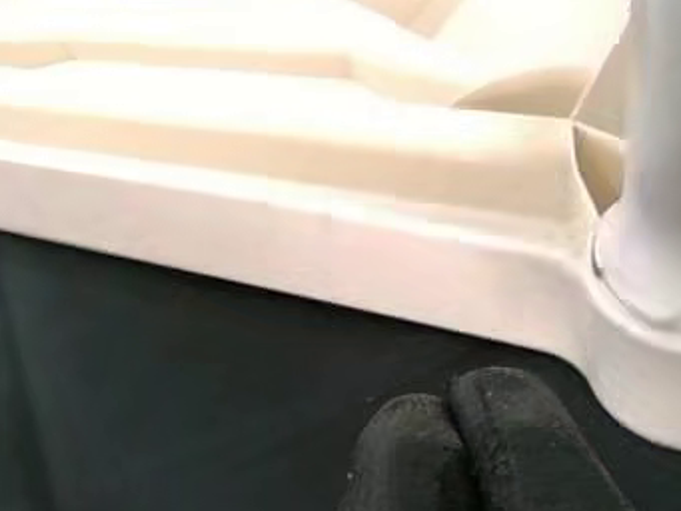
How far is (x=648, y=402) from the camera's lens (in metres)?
0.159

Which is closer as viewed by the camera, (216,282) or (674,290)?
(674,290)

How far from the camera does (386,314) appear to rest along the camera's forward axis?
0.205m

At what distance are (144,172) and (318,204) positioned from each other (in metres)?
0.056

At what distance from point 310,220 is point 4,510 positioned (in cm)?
10.1

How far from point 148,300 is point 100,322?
15 millimetres

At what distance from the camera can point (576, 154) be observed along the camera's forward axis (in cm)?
17.1

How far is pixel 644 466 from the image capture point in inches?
6.21

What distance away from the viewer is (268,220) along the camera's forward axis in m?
0.205

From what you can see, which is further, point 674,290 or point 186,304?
point 186,304

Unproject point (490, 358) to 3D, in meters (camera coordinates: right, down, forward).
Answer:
(0.036, 0.024, 0.190)

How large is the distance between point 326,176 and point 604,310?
0.080 meters

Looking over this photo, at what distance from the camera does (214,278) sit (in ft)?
0.779

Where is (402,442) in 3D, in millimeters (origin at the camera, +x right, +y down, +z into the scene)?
(6, 18, 75)

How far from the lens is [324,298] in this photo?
0.213m

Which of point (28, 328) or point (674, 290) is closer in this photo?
point (674, 290)

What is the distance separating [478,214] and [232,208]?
63mm

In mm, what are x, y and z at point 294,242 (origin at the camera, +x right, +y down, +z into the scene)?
(-11, -3, 205)

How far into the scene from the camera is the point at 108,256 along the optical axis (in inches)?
10.18

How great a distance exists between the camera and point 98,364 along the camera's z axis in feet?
0.740
